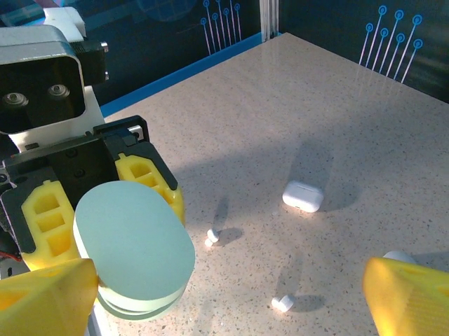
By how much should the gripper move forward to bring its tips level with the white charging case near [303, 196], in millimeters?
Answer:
293 mm.
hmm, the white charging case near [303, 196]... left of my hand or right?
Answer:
Right.
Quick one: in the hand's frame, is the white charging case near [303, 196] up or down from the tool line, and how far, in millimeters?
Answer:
Down: 149 mm.
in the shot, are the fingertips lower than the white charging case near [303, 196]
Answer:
Yes.
